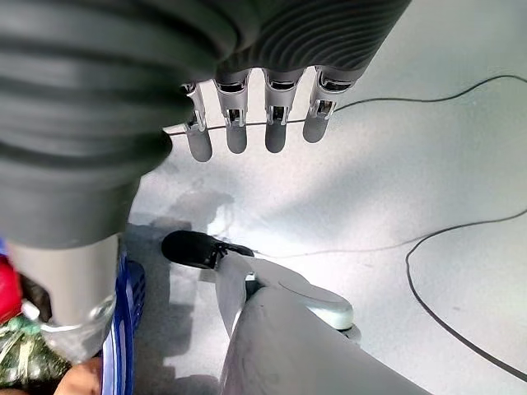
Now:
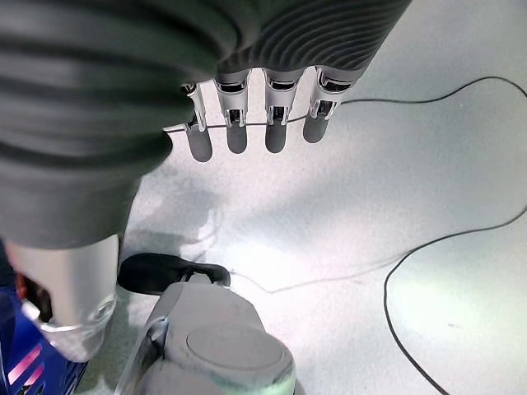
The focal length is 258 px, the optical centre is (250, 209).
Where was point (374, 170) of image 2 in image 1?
[387, 164]
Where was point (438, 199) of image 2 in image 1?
[448, 192]
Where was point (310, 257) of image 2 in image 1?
[326, 243]
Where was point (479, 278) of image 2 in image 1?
[487, 267]
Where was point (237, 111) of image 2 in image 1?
on the gripper
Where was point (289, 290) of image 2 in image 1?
[306, 271]
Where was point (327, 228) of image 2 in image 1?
[342, 217]
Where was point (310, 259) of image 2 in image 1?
[326, 244]
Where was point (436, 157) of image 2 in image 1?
[448, 152]
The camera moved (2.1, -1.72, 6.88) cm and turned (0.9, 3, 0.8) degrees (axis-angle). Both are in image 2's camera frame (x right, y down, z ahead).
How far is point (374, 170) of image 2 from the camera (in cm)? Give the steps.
Match in image 1: (387, 164)
Lens distortion: small
With the camera's turn undone = (387, 164) rotated by (-0.9, -3, -0.8) degrees = (369, 168)
Parallax in x = 369 - 374 = -5 px, too small to triangulate
Depth by eye: about 62.3 cm
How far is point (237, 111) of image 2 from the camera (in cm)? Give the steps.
Match in image 1: it moves with the camera, so can't triangulate
Depth by eye: about 15.9 cm
